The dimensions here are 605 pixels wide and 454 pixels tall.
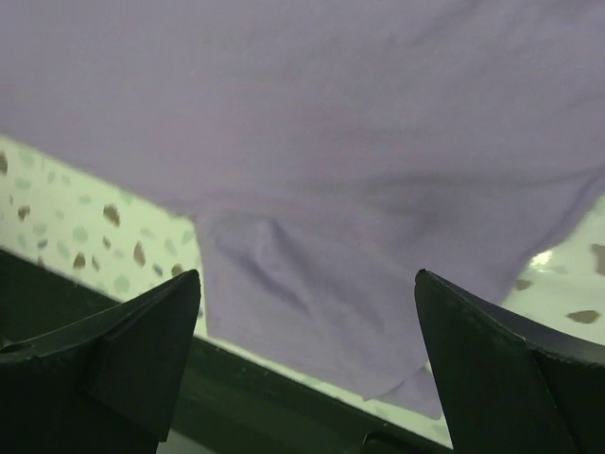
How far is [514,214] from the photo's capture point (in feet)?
0.69

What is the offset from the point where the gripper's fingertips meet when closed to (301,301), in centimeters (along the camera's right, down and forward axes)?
(-0.5, 3.2, 12.4)

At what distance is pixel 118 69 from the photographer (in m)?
0.27

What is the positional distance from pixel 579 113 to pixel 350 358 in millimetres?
206

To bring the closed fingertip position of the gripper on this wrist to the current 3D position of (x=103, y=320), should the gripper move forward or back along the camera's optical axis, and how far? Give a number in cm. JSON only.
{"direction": "back", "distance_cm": 5.8}

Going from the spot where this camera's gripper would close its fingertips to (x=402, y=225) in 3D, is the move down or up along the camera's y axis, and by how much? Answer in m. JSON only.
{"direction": "up", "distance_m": 0.022}

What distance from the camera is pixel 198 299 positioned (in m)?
0.14

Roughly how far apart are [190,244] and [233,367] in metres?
0.11

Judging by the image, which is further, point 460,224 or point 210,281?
point 210,281

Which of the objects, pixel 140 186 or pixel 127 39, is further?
pixel 140 186

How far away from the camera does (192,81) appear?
0.25 m

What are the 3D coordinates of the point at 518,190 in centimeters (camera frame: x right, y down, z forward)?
(11.6, -2.4, 20.6)

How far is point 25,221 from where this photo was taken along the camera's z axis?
1.149 ft

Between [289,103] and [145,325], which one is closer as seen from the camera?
[145,325]

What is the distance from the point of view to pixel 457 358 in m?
0.11

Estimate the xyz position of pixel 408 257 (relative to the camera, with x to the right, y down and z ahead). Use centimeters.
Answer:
(6.3, 1.6, 23.8)

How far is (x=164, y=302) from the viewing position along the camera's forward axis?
11.2 centimetres

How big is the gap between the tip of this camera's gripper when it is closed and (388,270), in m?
0.11

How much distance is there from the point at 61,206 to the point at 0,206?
8.4 cm

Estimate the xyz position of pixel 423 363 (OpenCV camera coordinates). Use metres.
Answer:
(0.078, 0.090, 0.254)

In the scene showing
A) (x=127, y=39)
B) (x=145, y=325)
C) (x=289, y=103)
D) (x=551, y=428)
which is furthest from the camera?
(x=127, y=39)

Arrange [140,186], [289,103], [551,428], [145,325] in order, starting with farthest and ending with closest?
[140,186]
[289,103]
[145,325]
[551,428]

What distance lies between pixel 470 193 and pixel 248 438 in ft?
0.90

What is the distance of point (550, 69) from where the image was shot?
0.19 m

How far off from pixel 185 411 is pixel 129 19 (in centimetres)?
32.6

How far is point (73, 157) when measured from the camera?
308 mm

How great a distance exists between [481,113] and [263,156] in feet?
0.44
